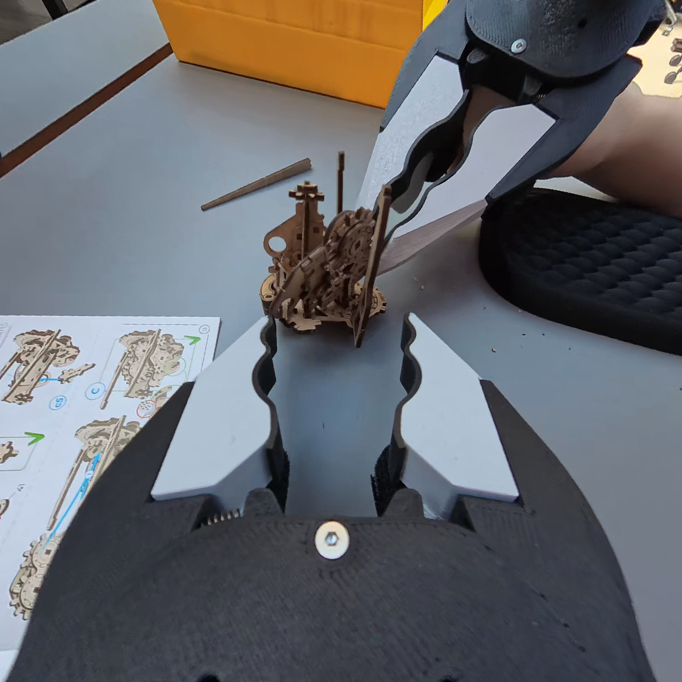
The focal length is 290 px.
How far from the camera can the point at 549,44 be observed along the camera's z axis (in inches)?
4.73

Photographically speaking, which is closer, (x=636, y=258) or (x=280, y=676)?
(x=280, y=676)

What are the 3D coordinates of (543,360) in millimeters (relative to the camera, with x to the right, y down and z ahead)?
(132, 12, 187)

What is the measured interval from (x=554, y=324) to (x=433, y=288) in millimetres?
87

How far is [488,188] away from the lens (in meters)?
0.130

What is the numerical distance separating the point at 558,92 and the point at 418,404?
0.149 metres

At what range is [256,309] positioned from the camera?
19.2 cm

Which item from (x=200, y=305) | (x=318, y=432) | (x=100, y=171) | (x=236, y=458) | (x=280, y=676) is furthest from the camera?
(x=100, y=171)

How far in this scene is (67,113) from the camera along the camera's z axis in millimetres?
278

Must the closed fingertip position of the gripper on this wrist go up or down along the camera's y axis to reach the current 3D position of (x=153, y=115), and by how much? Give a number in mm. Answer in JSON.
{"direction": "up", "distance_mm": 211}

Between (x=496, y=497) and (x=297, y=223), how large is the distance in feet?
0.447

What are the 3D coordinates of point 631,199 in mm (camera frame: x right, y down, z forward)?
(241, -118, 237)

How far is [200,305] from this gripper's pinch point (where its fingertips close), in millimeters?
100

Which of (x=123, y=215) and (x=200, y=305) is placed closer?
(x=200, y=305)

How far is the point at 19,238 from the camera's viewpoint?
205mm

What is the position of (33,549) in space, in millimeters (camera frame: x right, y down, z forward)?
(-134, 91, 124)

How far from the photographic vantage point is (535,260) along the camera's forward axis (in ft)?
0.660

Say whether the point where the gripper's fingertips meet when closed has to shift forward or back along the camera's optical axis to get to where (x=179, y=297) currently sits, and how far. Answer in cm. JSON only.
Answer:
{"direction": "forward", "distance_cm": 3.9}

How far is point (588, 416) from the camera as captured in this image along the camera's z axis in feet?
0.561

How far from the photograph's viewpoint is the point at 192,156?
260mm

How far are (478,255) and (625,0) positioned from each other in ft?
0.432

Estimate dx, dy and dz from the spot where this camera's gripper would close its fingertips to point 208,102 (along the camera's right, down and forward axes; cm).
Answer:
(-14.0, -23.9, 15.1)

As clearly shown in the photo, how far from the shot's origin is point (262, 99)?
31.3cm

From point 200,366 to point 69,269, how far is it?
0.407ft

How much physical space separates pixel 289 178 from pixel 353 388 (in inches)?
7.89

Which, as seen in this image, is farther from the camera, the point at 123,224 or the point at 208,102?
the point at 208,102

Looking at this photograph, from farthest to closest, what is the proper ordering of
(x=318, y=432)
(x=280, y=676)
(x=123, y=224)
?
1. (x=123, y=224)
2. (x=318, y=432)
3. (x=280, y=676)
